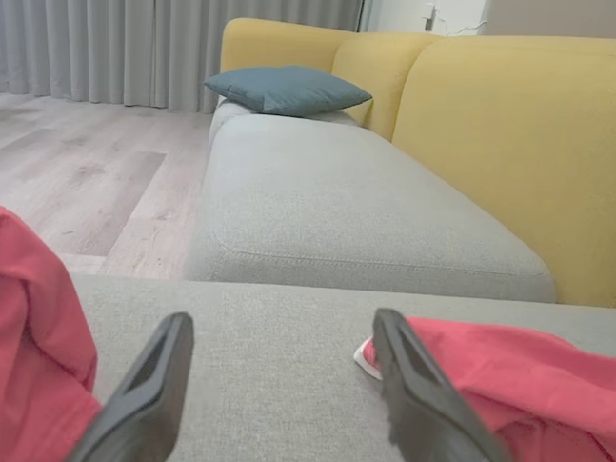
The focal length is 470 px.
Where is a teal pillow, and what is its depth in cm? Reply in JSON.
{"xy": [294, 91], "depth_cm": 162.5}
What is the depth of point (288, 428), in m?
0.291
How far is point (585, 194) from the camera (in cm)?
71.6
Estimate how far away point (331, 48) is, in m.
2.581
